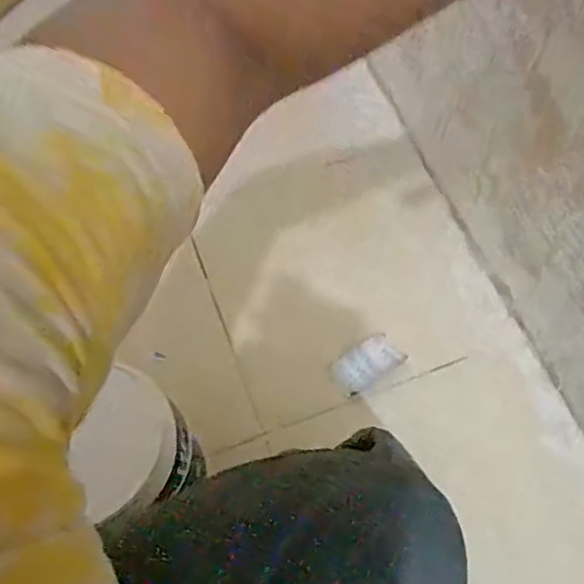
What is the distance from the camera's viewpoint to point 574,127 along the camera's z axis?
23.42 inches

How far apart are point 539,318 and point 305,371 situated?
337 mm

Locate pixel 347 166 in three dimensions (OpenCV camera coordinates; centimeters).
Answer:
(10.2, -21.4, 104.0)

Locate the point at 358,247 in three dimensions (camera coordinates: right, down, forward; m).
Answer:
(0.110, -0.067, 0.926)

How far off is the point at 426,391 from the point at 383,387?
6.2 cm

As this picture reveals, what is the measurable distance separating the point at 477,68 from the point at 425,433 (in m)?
0.478

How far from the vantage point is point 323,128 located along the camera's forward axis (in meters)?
1.020

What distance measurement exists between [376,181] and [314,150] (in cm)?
12.0

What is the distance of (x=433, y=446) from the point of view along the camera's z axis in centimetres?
74.7

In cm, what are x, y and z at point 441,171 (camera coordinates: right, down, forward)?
(24.2, -18.9, 92.8)

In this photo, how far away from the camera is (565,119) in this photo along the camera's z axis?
0.606 metres

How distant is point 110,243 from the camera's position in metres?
0.196

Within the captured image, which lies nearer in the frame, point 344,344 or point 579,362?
point 579,362

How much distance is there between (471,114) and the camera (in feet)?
2.594

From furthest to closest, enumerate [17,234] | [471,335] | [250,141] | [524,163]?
[250,141] → [471,335] → [524,163] → [17,234]

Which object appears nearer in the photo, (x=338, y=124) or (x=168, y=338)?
(x=168, y=338)

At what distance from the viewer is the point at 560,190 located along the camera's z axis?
644mm

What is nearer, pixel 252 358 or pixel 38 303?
pixel 38 303

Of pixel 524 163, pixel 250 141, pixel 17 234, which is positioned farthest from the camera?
pixel 250 141

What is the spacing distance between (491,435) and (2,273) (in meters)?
0.705

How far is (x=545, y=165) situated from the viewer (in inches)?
26.04

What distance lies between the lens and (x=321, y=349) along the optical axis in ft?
2.727

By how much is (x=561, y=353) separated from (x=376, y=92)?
0.538 meters
